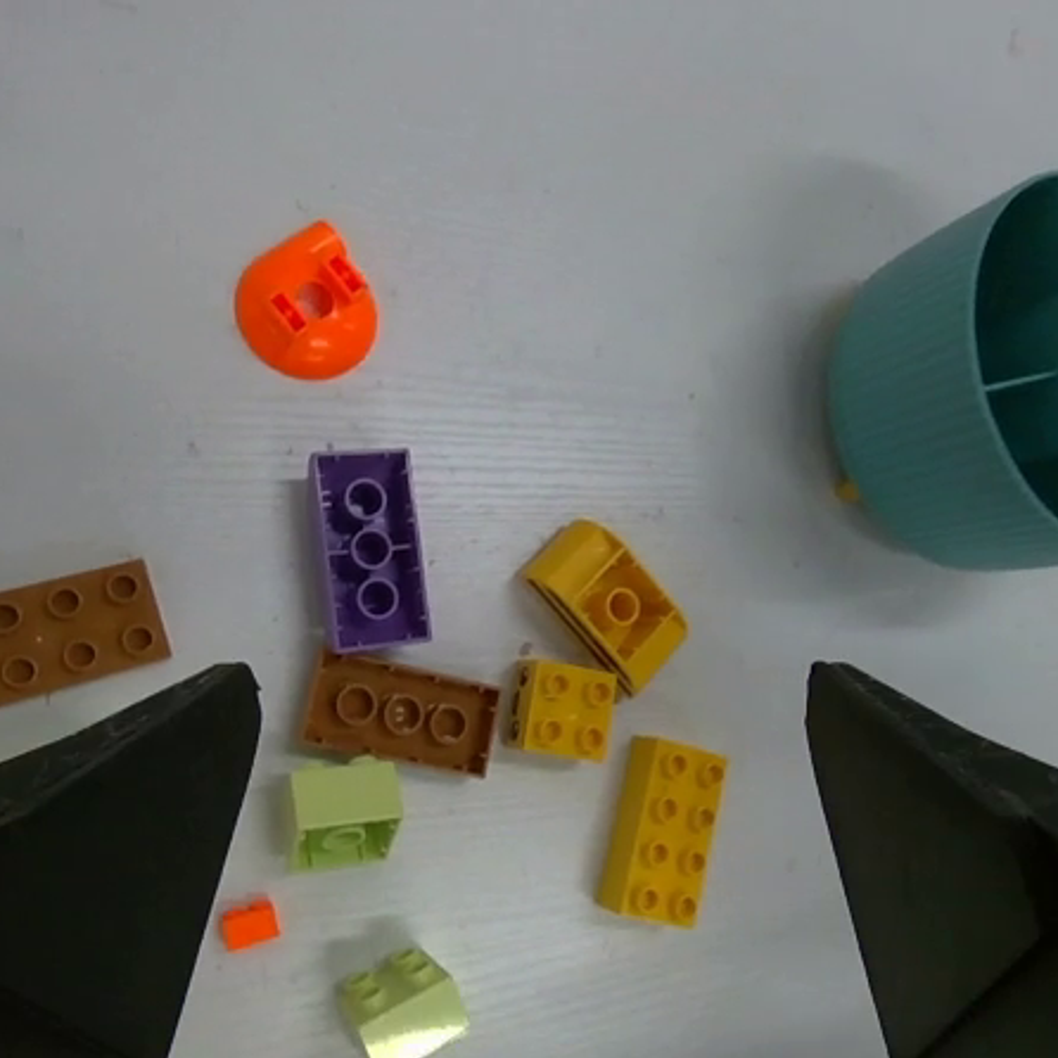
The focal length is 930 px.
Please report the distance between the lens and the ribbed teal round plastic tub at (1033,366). Approximately 13.6 in
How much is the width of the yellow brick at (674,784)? Approximately 1.4 in
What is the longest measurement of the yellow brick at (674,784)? Approximately 2.4 in
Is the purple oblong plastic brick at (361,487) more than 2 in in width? No
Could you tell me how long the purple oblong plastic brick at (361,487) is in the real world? Approximately 2.5 in
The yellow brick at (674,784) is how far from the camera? Approximately 13.2 in
